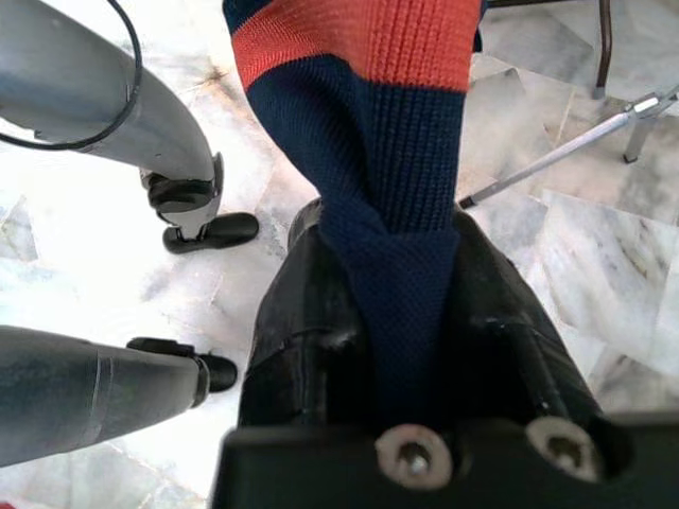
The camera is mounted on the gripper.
Find how much deeper point (x=94, y=242) is than point (x=301, y=462) in this image. Use centimeters. Reply in plain English.
=> Depth difference is 77 cm.
Find how much deeper point (x=492, y=107) is than point (x=62, y=434) in this image. Use centimeters. Reply in plain English.
=> Depth difference is 72 cm.
Find how much deeper point (x=654, y=181) is than point (x=7, y=446) in this image. Use centimeters. Reply in plain English.
=> Depth difference is 75 cm.
Need depth of point (x=149, y=270) from the camera. Use centimeters. Reply in plain English.
=> 82 cm or so.
So how far is point (x=492, y=107) from point (x=7, y=446)? Use centimeters. Reply in plain English.
=> My estimate is 104 cm.
